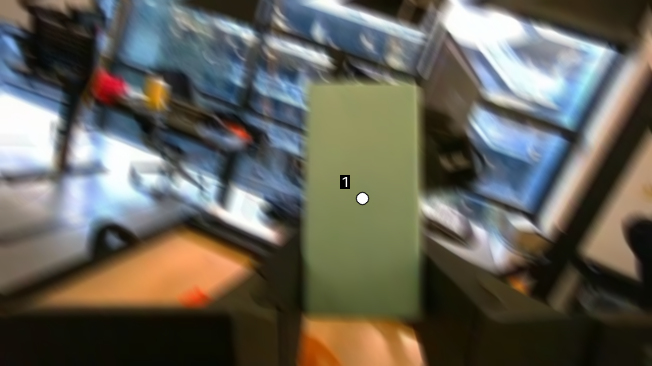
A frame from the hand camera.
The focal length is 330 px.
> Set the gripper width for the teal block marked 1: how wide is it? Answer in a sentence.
The physical width of the teal block marked 1 comes out to 31 millimeters.
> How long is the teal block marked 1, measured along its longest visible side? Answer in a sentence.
At its longest, the teal block marked 1 measures roughly 63 millimeters.
